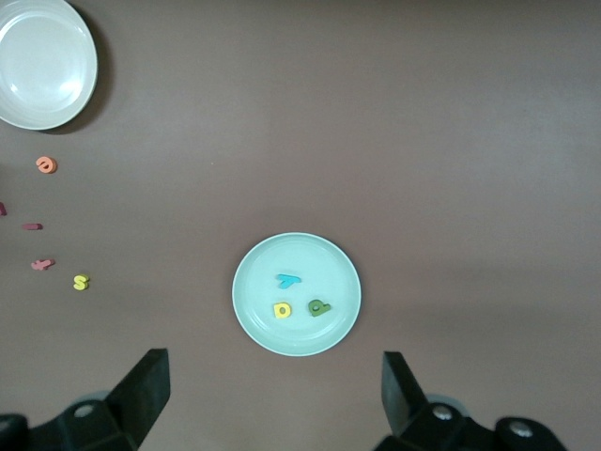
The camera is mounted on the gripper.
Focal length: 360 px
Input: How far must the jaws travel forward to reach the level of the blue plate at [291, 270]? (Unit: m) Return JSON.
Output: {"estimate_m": 0.408}
